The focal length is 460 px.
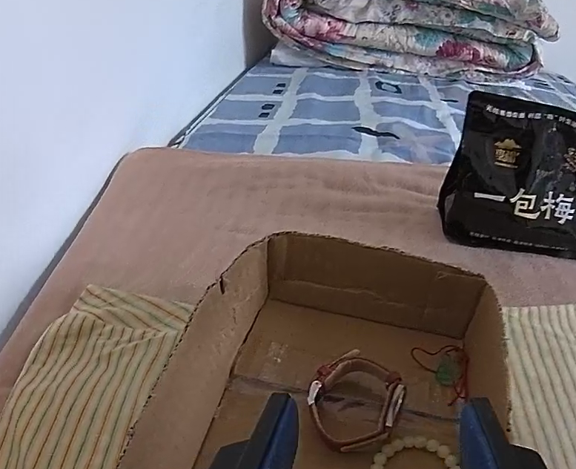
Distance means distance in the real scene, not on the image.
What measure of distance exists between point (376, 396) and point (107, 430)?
17.6 centimetres

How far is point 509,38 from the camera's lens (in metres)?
0.985

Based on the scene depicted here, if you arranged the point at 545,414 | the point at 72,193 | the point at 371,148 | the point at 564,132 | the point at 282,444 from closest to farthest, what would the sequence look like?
1. the point at 282,444
2. the point at 545,414
3. the point at 564,132
4. the point at 72,193
5. the point at 371,148

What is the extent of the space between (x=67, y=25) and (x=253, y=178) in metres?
0.281

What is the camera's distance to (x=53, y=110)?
40.7cm

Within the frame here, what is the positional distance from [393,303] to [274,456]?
24.6 cm

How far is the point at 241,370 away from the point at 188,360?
55 mm

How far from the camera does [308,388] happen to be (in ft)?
0.841

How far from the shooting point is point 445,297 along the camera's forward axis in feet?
0.998

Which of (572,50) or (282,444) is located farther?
(572,50)

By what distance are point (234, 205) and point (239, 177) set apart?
0.188 ft

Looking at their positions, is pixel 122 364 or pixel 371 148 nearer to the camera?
pixel 122 364

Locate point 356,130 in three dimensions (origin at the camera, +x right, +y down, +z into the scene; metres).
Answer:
(0.102, -0.163, 0.698)

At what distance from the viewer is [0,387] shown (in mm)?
283

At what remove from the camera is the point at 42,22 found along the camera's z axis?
0.357 metres

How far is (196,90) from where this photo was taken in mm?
811

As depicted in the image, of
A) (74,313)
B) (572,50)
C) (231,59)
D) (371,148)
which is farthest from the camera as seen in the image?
(572,50)

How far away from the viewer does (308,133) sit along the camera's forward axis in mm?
699

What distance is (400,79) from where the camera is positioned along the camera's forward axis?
3.435 feet

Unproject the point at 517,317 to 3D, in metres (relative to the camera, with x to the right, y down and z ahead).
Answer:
(0.187, 0.066, 0.337)

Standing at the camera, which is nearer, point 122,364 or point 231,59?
point 122,364

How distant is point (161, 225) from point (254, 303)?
17.5 cm

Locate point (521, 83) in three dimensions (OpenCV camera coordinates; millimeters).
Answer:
(630, -446, 1117)
